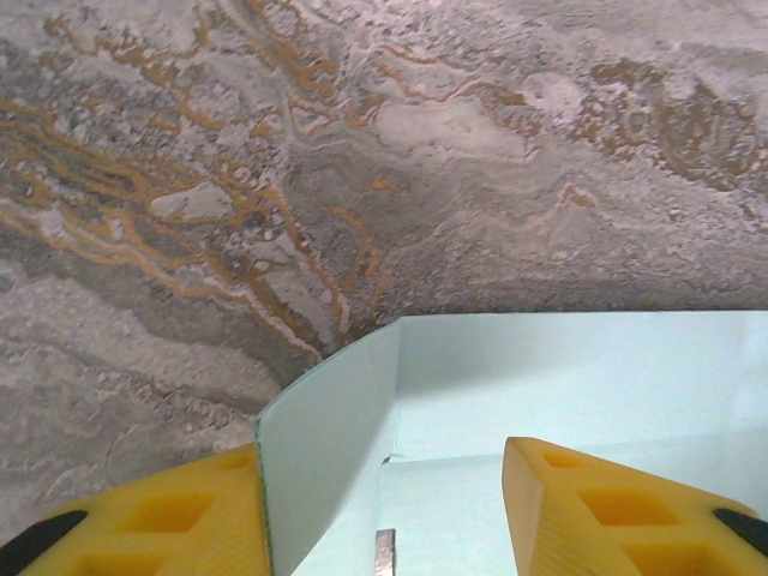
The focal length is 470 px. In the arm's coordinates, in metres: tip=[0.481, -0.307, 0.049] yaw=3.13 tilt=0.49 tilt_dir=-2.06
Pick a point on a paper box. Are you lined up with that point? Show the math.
Paper box: at (385, 441)
Going straight down, the gripper lands at: (378, 437)
Offset right in the picture ≈ 0.003 m
Offset up in the picture ≈ -0.002 m
Picture right, in the arm's axes = (cos(yaw), sin(yaw)) = (cos(3.13), sin(3.13)) = (-1.000, 0.012)
Picture up, in the arm's axes = (-sin(yaw), cos(yaw)) = (-0.012, -1.000)
Move = offset right × picture right + offset up × picture up = 0.003 × (-1.000, 0.012) + (-0.002) × (-0.012, -1.000) = (-0.003, 0.002) m
New position = tip + move = (0.481, -0.307) + (-0.003, 0.002) = (0.478, -0.305) m
Distance to move = √((-0.003)² + 0.002²) = 0.004 m
Lined up (within 0.02 m)? 0.004 < 0.02, so yes
